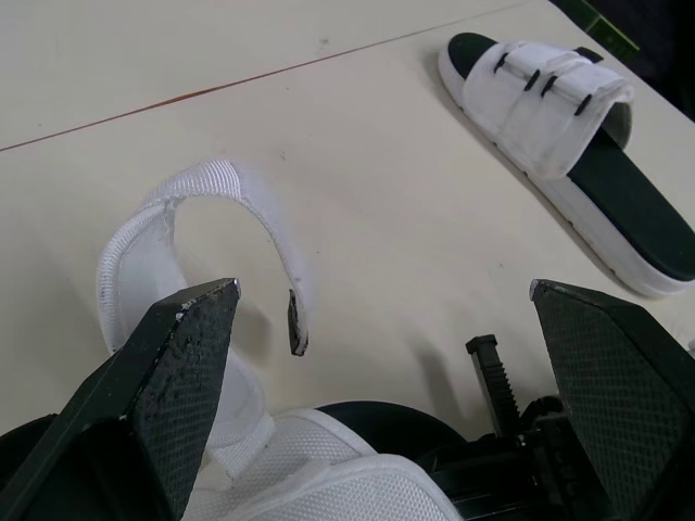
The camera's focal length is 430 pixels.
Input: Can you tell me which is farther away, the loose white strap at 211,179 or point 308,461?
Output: point 308,461
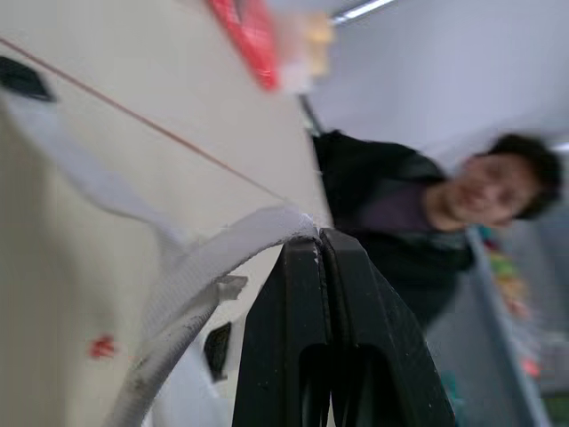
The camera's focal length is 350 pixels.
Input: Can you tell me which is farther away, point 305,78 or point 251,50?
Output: point 305,78
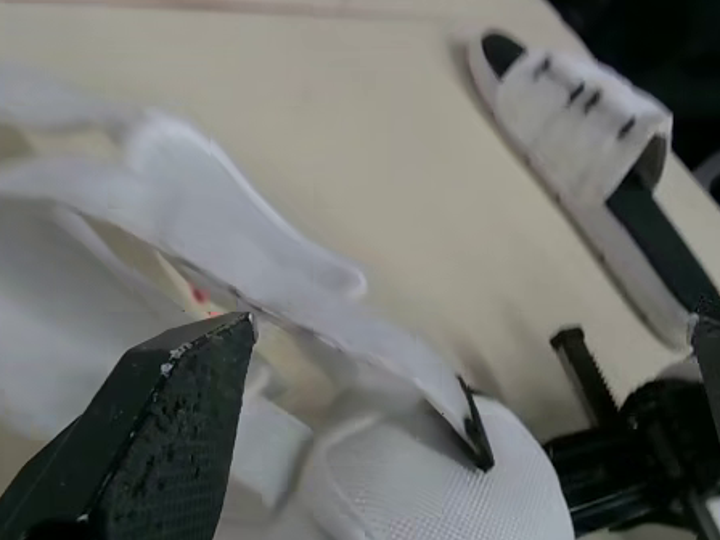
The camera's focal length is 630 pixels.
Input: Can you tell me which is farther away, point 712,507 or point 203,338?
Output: point 712,507
